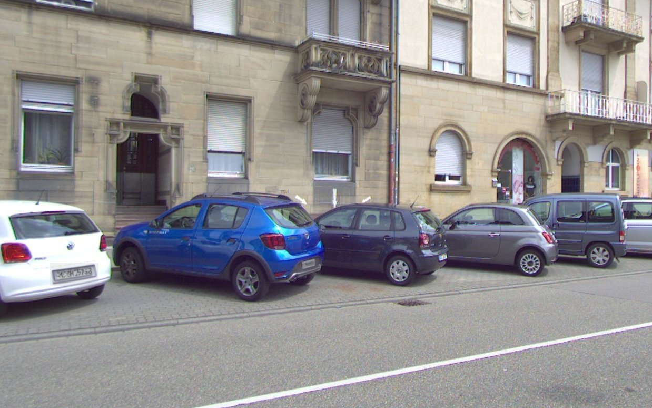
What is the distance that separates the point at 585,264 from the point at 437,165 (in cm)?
666

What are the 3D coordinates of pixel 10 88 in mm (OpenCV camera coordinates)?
(-7045, -2502, 12165)

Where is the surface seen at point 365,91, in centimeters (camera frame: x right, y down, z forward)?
(123, -335, 1596)

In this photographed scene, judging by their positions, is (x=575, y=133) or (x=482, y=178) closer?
(x=482, y=178)

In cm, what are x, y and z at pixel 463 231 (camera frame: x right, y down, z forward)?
(315, 61, 1163)

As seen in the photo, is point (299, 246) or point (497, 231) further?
point (497, 231)

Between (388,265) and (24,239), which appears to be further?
(388,265)

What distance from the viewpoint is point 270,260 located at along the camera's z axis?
8196mm

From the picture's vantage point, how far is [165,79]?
534 inches

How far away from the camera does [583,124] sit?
2090cm

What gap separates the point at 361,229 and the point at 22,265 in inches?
218

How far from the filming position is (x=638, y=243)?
45.9 ft

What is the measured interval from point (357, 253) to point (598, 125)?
613 inches

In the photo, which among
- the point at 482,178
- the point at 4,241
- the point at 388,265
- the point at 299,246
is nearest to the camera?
the point at 4,241

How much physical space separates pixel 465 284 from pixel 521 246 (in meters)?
2.21

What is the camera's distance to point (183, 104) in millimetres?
13749

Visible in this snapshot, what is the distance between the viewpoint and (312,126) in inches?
618

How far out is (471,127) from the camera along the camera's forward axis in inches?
715

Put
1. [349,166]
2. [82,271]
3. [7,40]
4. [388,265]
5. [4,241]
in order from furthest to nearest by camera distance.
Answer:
[349,166], [7,40], [388,265], [82,271], [4,241]

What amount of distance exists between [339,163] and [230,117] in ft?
12.9

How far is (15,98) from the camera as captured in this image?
12315mm

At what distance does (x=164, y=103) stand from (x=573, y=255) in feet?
37.4

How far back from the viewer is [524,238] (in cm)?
1104
